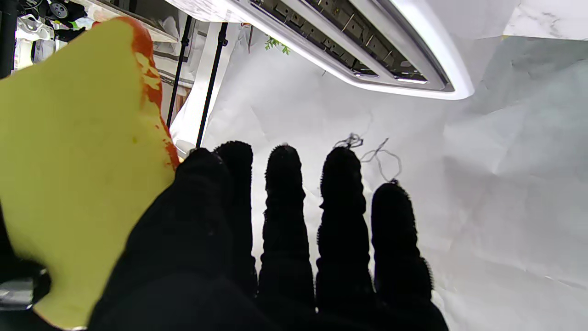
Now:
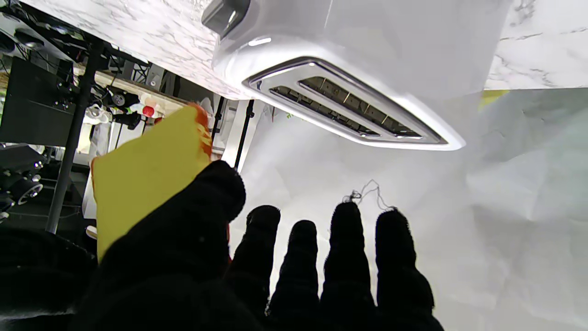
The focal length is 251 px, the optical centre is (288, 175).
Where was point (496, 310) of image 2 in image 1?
[449, 251]
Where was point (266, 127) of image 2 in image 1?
[241, 58]
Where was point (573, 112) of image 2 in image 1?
[561, 69]
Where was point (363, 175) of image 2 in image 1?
[345, 121]
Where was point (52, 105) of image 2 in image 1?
out of view
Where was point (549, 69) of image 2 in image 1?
[562, 14]
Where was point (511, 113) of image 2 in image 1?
[500, 64]
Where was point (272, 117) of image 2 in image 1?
[248, 47]
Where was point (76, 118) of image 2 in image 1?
[6, 31]
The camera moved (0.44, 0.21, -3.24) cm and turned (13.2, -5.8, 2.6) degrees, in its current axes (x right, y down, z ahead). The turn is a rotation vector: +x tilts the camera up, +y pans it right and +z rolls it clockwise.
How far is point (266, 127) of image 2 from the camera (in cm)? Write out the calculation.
In image 1: (241, 58)
Lens distortion: small
Corrected for the turn = (241, 58) rotated by (-13.2, 5.8, -2.6) degrees = (266, 125)
Parallax in y = 125 - 127 = -2 px, too small to triangulate
Depth ≈ 105.6 cm
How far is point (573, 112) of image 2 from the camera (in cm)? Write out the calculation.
In image 1: (561, 69)
Lens distortion: too large to triangulate
Depth ≈ 56.8 cm
